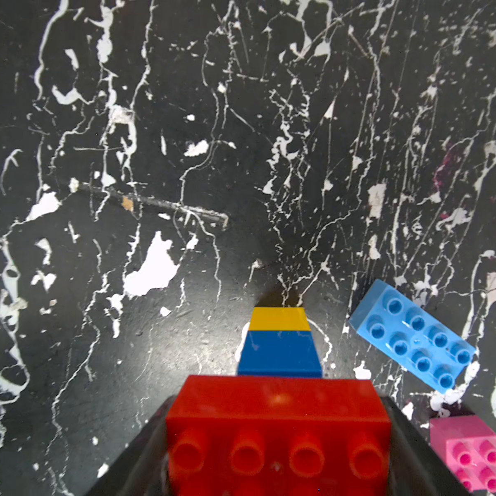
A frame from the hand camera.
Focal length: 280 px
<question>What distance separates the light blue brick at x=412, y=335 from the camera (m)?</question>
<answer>around 0.159 meters</answer>
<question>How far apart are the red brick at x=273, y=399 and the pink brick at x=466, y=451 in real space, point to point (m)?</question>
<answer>around 0.150 meters</answer>
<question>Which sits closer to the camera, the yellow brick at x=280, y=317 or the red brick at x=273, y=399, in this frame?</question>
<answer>the red brick</answer>
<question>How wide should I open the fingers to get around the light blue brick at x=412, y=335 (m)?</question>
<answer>around 0.031 meters</answer>
